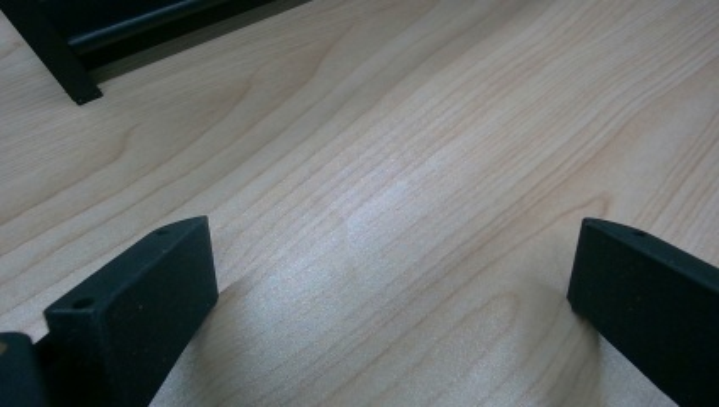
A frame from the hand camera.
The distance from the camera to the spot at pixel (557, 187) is 15 centimetres.
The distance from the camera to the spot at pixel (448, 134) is 17 centimetres.
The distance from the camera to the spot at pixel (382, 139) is 17 centimetres.
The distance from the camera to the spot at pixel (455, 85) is 19 centimetres.
